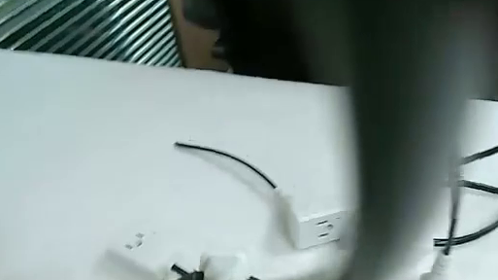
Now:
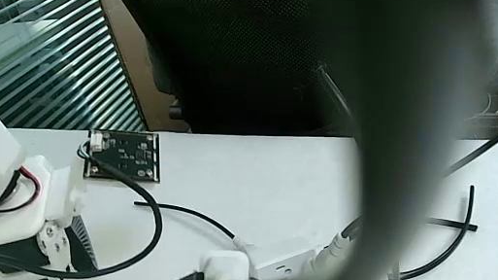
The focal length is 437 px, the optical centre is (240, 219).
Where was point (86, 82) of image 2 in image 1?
[127, 11]
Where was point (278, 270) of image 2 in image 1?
[320, 225]
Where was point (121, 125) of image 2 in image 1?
[160, 60]
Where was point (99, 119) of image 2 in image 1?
[138, 51]
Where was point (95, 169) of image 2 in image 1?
moved
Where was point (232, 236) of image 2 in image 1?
[274, 186]
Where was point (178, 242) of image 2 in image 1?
[217, 190]
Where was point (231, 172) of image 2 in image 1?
[276, 119]
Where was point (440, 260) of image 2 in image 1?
[491, 228]
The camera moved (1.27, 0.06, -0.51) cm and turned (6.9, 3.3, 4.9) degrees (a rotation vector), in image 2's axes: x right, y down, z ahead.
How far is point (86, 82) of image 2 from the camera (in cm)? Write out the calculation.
In image 1: (127, 11)
Lens distortion: small
Without the rotation = (127, 11) rotated by (-6.9, -3.3, -4.9) degrees = (91, 80)
Shift in x = 91 - 86 = 5 px, too small to triangulate
Depth ~ 101.1 cm
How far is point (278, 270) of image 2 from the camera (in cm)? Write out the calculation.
In image 1: (320, 225)
Lens distortion: small
Without the rotation = (320, 225) rotated by (-6.9, -3.3, -4.9) degrees = (297, 272)
Shift in x = 297 - 278 = 19 px
Pixels from centre = 297 - 240 = 57 px
Depth = (focal length * move right - pixels from centre * move ahead) / shift = (437 * 1.27 - 57 * (-0.51)) / 19 = (554.99 - (-29.07)) / 19 = 584.06 / 19 = 30.7 cm
